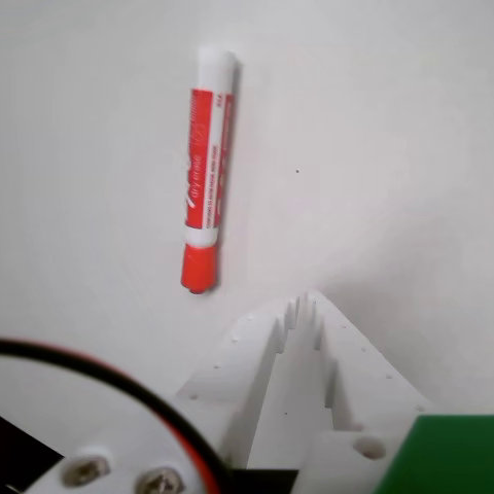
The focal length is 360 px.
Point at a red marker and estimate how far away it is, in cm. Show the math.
Location: (212, 93)
Endpoints: (194, 292), (216, 48)
Size in the image = √((216 − 194)² + (292 − 48)²) = 245 px
Real size ≈ 13.0 cm
Distance from the camera = focal length × real size ÷ size in the image = 360 × 13.0 ÷ 245 = 19.1 cm
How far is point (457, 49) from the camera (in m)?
0.173
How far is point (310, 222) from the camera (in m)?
0.207
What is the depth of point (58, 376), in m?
0.270
